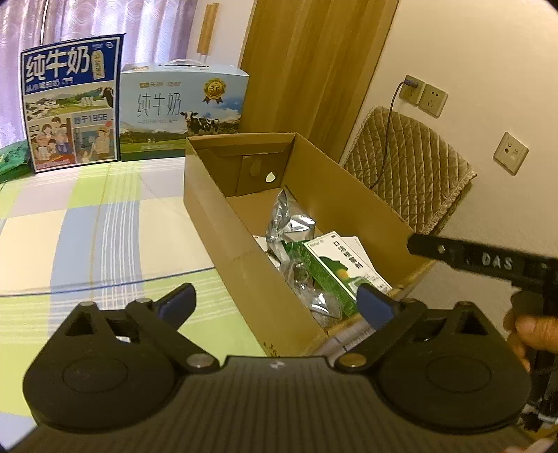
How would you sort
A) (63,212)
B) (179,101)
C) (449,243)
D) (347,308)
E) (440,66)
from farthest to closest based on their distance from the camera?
1. (440,66)
2. (179,101)
3. (63,212)
4. (347,308)
5. (449,243)

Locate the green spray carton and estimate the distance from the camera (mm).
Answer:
(344, 268), 295 mm

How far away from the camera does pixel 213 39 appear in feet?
2.443

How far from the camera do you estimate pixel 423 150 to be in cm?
65.7

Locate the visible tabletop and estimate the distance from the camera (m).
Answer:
(87, 227), 0.342 m

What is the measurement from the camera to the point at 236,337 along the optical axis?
0.290 m

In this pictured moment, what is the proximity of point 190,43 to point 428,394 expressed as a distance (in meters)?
1.453

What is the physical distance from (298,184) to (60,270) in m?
0.442

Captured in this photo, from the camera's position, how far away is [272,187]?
537 millimetres

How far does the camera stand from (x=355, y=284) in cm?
27.9

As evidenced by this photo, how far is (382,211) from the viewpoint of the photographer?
0.354m

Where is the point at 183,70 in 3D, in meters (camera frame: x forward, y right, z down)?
(0.427, -0.186, -0.301)

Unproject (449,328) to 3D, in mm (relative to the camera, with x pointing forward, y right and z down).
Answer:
(67, 56, 35)

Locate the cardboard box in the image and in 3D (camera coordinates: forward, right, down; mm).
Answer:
(223, 223), at (286, -60, 0)

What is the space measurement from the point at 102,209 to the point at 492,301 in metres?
0.997

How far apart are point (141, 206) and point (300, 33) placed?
2.014 ft

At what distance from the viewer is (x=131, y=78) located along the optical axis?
1.262 feet

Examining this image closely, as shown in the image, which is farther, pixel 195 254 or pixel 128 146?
pixel 128 146

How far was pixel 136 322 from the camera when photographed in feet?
0.244

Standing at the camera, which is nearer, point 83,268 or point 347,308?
point 347,308
